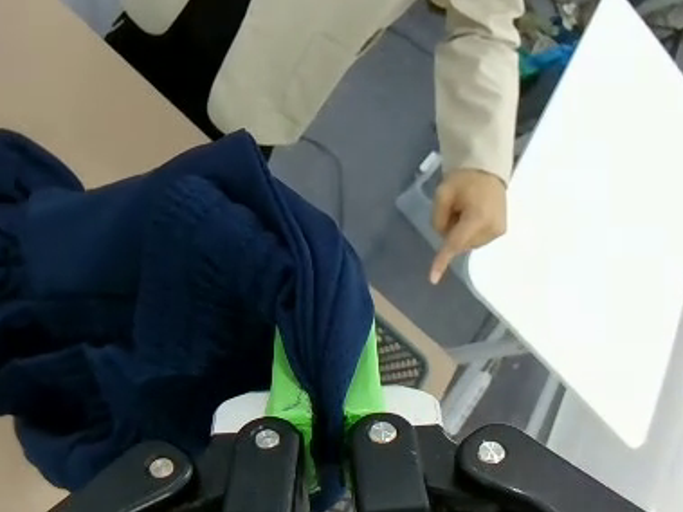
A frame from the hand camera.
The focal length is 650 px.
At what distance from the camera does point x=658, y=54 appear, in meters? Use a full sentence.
From where the picture was taken, point x=658, y=54 is about 1.697 meters away.
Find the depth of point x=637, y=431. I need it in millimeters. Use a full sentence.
From where the picture was taken, point x=637, y=431 is about 1220 millimeters away.
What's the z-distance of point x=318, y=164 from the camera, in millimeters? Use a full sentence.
From where the picture was taken, point x=318, y=164 is about 2091 millimeters away.
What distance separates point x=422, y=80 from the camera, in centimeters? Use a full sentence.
Along the camera's viewing axis, point x=422, y=80 is 243.1 centimeters out.
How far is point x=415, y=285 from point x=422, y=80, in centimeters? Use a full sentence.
The straight-line distance between point x=415, y=285 and point x=422, y=80 is 82.6 centimeters.
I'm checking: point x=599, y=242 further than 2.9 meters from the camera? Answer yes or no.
no
